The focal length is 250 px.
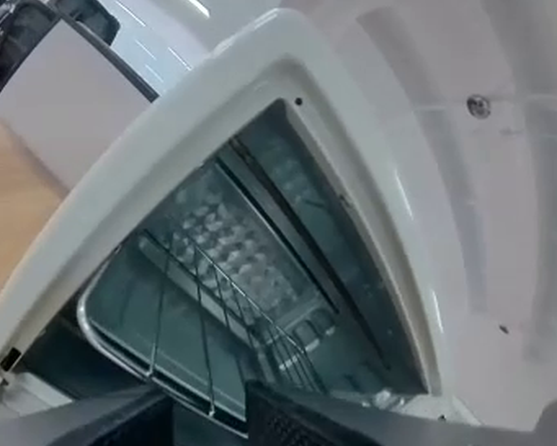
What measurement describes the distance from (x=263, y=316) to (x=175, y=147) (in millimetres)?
384

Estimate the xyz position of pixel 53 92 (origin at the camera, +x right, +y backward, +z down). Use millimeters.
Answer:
(-395, -319, -272)

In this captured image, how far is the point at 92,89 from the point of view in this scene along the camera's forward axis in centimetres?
34.9

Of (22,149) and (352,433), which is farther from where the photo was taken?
(22,149)

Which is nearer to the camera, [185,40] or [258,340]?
[258,340]

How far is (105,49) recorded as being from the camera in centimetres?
34.7

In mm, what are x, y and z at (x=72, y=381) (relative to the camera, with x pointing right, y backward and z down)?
(-139, -109, 110)

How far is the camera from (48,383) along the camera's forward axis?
0.09 m

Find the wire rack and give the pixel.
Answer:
[219,283]

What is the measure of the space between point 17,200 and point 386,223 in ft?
1.32

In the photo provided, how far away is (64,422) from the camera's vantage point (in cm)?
3.3

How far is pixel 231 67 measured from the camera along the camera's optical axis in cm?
8.0

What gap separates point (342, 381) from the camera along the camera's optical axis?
0.944 ft

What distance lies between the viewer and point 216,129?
0.09m

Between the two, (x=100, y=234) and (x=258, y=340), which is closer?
(x=100, y=234)

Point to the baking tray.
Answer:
(169, 340)

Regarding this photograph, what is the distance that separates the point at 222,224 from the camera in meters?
0.35

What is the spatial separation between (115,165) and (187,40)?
522.2 cm

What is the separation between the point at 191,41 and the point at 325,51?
5.18 metres
